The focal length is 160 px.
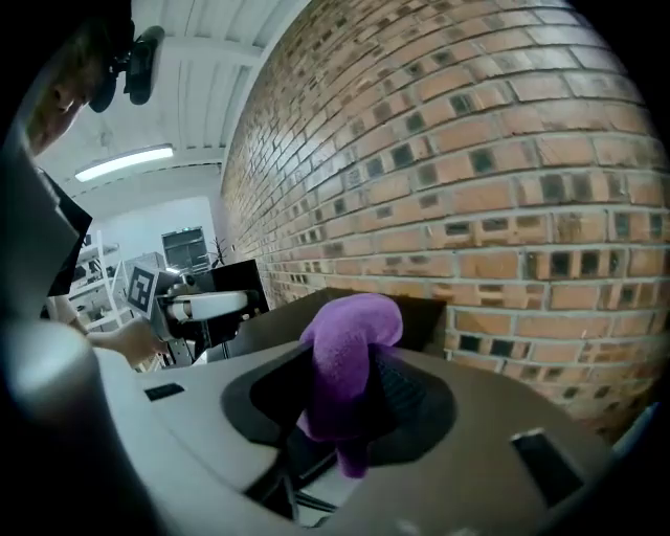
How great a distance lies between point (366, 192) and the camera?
1.231 ft

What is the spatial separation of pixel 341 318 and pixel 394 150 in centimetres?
36.6

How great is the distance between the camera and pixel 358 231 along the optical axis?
16.92 inches

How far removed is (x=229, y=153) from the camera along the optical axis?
54.31 inches

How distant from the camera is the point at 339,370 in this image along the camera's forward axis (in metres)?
0.084

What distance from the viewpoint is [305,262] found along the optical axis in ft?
2.246

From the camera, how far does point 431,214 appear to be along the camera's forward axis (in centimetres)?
28.0

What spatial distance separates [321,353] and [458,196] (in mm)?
328

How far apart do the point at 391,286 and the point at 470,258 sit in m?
0.200

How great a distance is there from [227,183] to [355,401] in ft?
7.829

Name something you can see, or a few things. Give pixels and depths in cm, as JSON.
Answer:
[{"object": "cloth", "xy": [351, 357], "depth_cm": 8.7}]

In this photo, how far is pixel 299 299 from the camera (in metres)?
0.481

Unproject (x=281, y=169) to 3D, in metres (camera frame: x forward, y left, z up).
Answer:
(0.644, 0.255, 0.436)

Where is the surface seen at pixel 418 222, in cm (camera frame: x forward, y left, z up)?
(30.6, -17.3, 8.6)

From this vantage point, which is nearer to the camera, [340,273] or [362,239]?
[362,239]

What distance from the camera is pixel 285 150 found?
0.584 m

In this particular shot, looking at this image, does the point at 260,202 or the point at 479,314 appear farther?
the point at 260,202

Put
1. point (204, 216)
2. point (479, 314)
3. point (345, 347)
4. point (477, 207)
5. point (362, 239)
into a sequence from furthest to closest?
point (204, 216) → point (362, 239) → point (479, 314) → point (477, 207) → point (345, 347)
